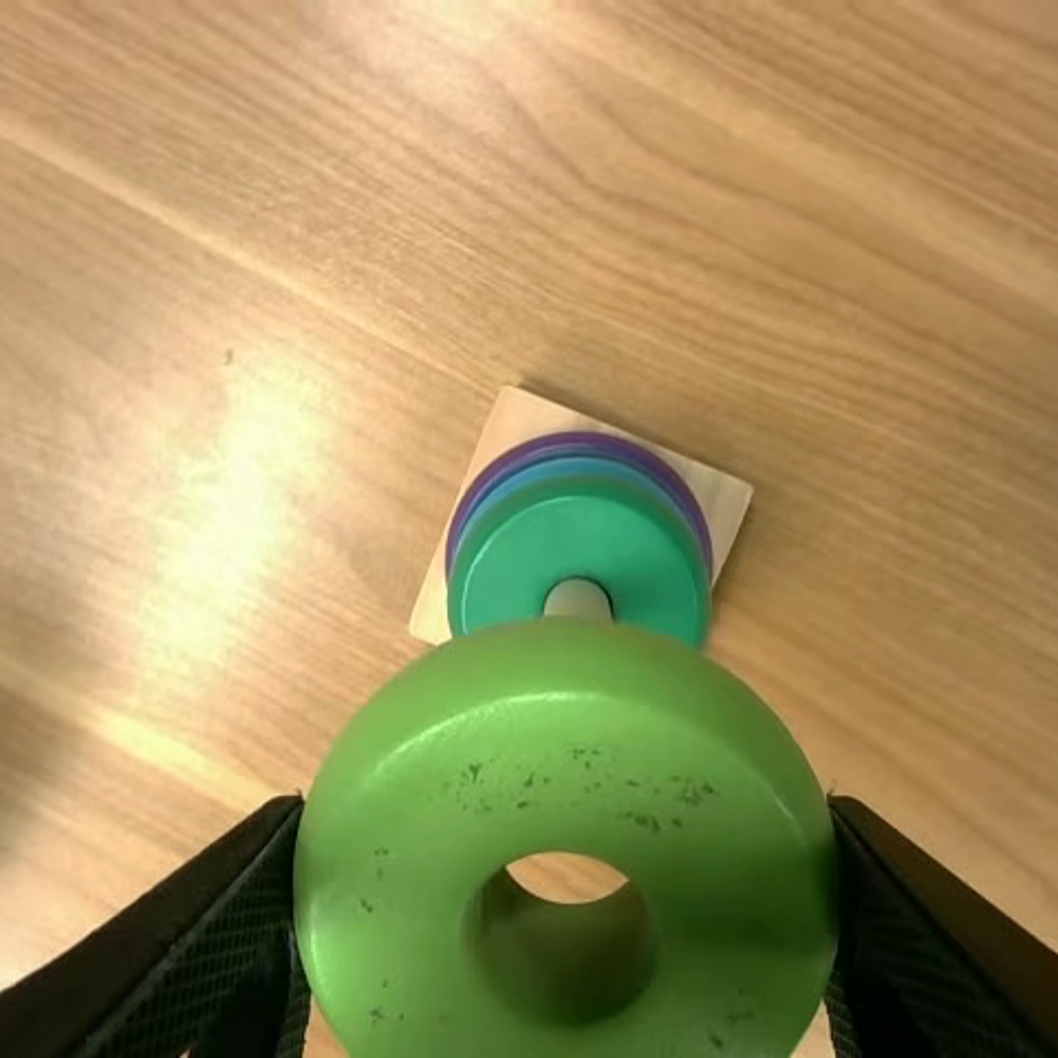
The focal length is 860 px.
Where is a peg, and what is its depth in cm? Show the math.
Location: (578, 598)
Opposite edges: (547, 595), (608, 602)
Span in the image = sqrt((608 - 547)^2 + (602 - 595)^2) = 61 px
Actual span: about 1.3 cm
Depth = focal length * actual span / span in the image = 860 * 1.3 / 61 = 18.3 cm
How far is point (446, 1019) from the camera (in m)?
0.086
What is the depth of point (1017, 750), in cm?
28.9
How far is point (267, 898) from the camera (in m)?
0.079
